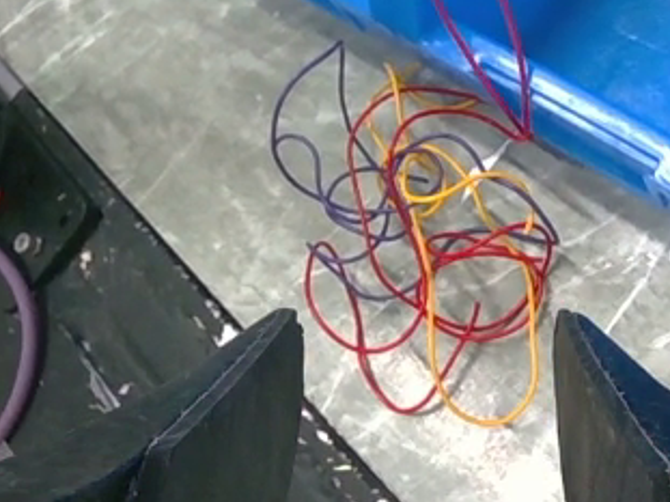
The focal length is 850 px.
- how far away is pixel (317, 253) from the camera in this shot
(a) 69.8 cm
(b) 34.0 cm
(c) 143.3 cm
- (b) 34.0 cm
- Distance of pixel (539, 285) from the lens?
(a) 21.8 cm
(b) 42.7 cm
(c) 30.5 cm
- (c) 30.5 cm
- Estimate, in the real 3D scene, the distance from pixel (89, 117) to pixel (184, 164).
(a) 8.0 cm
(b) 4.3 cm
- (a) 8.0 cm
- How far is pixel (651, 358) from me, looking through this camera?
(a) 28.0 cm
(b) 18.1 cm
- (a) 28.0 cm
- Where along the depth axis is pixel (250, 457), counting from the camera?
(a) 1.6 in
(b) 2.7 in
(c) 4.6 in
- (c) 4.6 in
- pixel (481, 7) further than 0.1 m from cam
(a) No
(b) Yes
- (b) Yes
